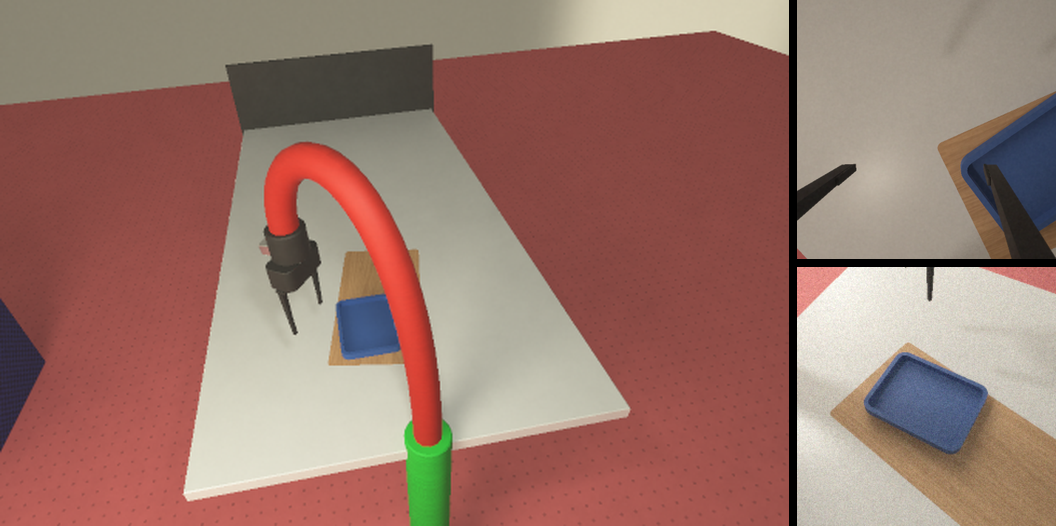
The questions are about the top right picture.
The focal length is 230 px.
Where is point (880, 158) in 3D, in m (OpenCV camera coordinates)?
(-0.057, 0.037, 0.307)

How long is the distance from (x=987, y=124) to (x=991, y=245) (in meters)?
0.174

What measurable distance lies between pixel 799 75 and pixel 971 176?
241mm

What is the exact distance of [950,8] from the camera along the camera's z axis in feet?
0.844

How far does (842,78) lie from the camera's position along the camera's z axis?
0.289m

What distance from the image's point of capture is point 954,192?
12.05 inches

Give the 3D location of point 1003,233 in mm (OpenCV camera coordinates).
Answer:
(108, 146, 312)

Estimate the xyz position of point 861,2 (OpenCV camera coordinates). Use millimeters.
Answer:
(-72, -144, 268)

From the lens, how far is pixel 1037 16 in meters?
0.247

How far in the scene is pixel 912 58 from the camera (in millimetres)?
275

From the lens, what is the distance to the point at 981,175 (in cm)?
29.3

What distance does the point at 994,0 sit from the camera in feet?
0.818

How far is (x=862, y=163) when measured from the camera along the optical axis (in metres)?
0.310

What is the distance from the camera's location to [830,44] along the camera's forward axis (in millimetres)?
282
